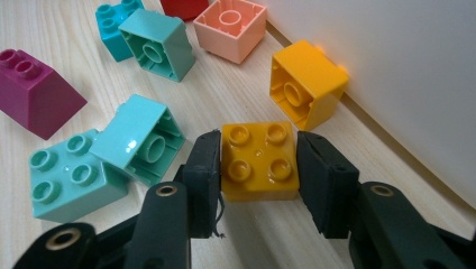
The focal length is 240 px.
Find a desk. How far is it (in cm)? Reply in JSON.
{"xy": [16, 194], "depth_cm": 12.3}
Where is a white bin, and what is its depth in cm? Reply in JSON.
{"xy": [404, 84], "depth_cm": 9.1}
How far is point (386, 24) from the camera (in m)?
0.08
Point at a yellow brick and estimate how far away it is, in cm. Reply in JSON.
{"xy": [258, 161], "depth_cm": 8.9}
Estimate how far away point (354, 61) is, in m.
0.11
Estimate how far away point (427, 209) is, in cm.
10.5
